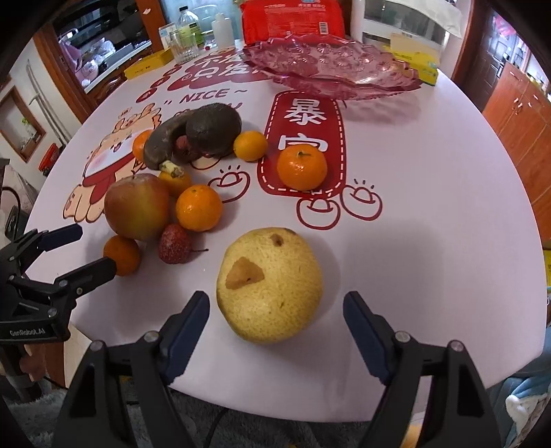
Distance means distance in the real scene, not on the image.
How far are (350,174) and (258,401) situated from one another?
22.3cm

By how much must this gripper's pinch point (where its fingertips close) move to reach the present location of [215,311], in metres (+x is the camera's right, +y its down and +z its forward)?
(-0.050, 0.023, 0.028)

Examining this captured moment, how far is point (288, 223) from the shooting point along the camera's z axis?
0.18 metres

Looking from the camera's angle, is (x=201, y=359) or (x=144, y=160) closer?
(x=201, y=359)

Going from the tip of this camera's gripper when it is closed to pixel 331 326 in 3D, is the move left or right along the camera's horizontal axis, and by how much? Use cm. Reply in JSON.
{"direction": "right", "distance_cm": 4.1}

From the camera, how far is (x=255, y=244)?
0.12 metres

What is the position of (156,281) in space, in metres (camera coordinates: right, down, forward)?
(-0.110, 0.040, 0.169)

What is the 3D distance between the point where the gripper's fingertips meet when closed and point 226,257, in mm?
41

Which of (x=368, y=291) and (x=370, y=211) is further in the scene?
(x=370, y=211)

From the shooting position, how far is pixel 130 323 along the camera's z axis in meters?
0.15

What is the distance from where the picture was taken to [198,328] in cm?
9.6

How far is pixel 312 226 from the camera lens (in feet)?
0.59

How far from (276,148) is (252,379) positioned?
225 millimetres

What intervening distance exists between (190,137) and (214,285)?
14.6 cm

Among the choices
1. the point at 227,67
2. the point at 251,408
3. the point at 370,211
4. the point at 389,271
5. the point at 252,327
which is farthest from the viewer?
the point at 227,67

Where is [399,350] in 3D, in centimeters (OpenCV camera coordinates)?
(4.9, 4.5, 6.5)

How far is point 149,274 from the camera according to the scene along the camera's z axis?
0.17 metres

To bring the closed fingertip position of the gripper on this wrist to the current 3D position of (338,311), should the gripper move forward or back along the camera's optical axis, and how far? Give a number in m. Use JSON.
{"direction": "forward", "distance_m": 0.022}

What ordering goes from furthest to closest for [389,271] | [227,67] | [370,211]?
[227,67]
[370,211]
[389,271]

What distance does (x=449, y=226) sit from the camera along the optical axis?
6.67 inches

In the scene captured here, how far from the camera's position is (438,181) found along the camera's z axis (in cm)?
19.2

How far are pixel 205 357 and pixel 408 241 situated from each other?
203 millimetres

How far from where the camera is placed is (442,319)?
13.6 centimetres

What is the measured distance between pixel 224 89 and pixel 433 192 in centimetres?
35.4

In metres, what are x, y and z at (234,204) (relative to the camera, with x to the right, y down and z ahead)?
(-0.040, -0.031, 0.194)

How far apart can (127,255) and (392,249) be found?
235 millimetres

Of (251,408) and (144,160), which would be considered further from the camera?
(144,160)
